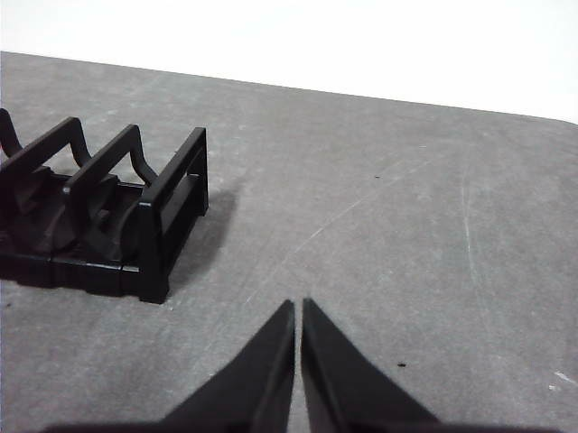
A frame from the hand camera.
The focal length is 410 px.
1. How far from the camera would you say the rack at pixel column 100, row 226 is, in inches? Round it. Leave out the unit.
11
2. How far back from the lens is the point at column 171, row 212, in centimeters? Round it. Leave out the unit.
28
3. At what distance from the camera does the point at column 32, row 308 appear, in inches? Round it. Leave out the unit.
10
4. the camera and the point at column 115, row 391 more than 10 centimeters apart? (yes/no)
yes
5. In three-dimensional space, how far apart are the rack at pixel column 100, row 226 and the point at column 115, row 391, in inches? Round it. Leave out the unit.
5
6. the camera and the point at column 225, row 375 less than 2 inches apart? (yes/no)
no
